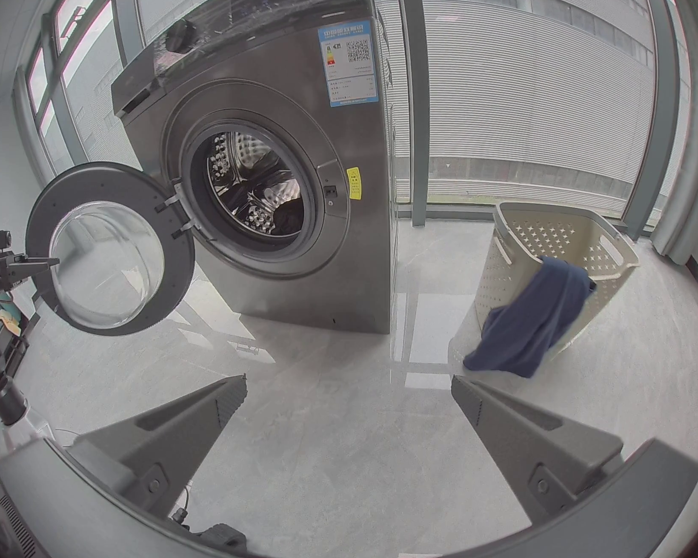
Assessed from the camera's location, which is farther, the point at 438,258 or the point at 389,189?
the point at 438,258

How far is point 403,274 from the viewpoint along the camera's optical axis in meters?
0.854

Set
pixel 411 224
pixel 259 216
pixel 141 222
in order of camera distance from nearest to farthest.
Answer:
pixel 141 222 < pixel 259 216 < pixel 411 224

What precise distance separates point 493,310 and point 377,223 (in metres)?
0.355

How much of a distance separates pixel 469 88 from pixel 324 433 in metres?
1.354

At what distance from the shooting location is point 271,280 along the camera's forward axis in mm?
573

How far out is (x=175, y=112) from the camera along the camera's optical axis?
27.7 centimetres

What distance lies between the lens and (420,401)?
0.523 metres

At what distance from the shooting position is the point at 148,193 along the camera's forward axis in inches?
14.14

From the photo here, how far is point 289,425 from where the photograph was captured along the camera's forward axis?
0.516 metres

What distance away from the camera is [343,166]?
0.318 metres

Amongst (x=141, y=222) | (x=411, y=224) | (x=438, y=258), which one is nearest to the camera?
(x=141, y=222)

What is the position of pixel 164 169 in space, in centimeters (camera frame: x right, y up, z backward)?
(-42.8, 25.1, -37.8)

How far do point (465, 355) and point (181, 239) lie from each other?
2.674 feet

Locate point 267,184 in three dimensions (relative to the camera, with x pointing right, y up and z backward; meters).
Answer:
(-0.281, 0.326, -0.699)

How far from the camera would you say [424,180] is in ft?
2.957

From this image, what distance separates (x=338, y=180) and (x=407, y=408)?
1.806 feet

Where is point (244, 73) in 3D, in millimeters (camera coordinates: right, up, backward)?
(-154, 302, -226)

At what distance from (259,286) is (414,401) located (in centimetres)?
52.8

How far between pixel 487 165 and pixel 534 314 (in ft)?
2.966

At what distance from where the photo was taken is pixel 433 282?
801 mm

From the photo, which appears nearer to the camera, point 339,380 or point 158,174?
point 158,174

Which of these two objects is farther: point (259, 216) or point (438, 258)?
point (438, 258)
